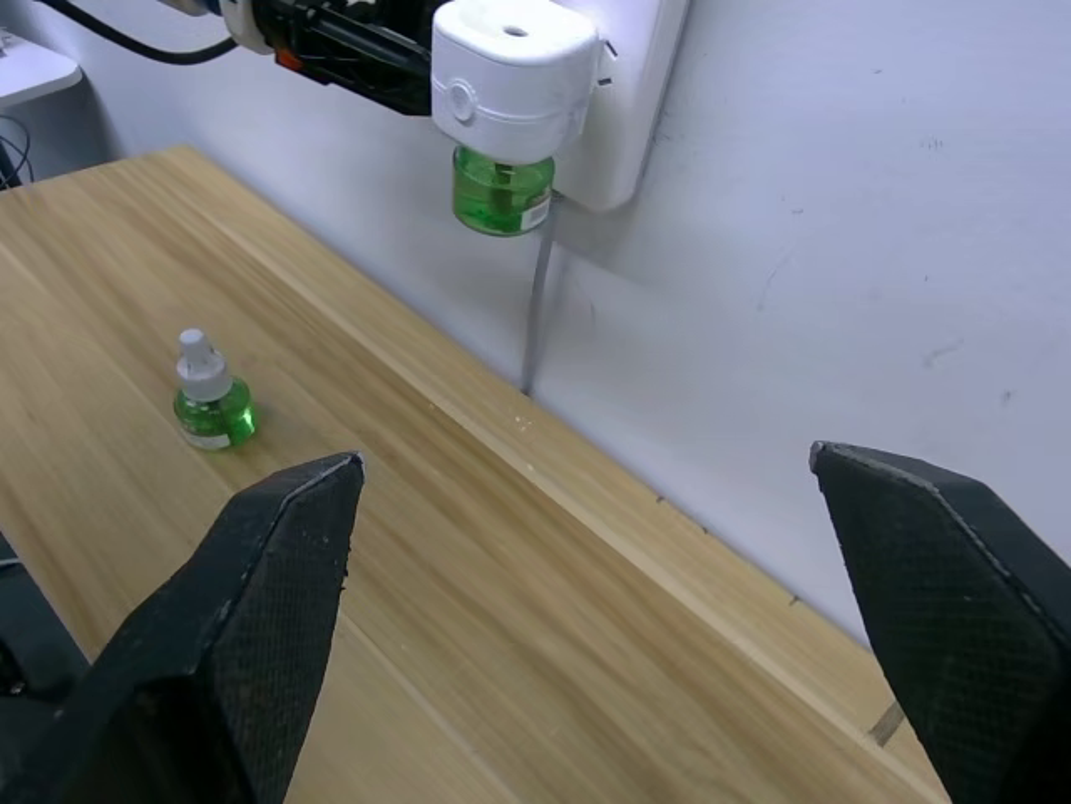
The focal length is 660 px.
Query: The small all-green liquid bottle at (x=213, y=401) width? Roughly is fine.
Result: 37 mm
Query: What's the span of the small white cap at (x=203, y=367) along its longest direction? Roughly is fine.
Result: 42 mm
Query: Width of the small white cap at (x=203, y=367) please. Roughly is fine.
Result: 26 mm
Query: If I'm looking through this camera, how far away is the small all-green liquid bottle at (x=213, y=401)? Roughly is fine.
Result: 378 mm
Query: For the log: distance between the small all-green liquid bottle at (x=213, y=401) and the white printed label at (x=206, y=443)? Roughly is fine.
Result: 28 mm
